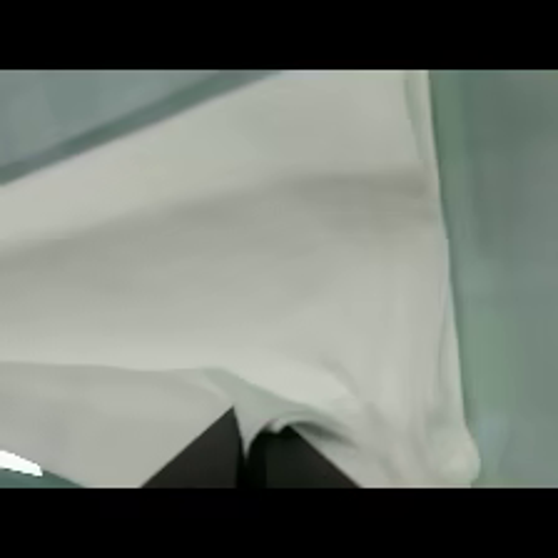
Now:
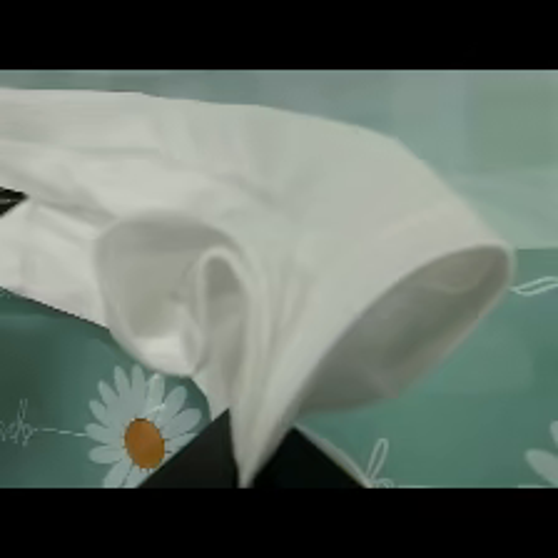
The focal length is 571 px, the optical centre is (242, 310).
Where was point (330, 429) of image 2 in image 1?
out of view
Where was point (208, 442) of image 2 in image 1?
on the gripper
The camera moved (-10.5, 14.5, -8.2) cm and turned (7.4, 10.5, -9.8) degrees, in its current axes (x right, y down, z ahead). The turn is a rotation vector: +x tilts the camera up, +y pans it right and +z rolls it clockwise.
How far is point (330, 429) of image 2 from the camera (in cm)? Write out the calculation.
Match in image 1: out of view, so can't triangulate
Depth by eye ≈ 35.6 cm
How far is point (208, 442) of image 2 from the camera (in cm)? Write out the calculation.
Match in image 1: it moves with the camera, so can't triangulate
Depth by eye ≈ 15.6 cm
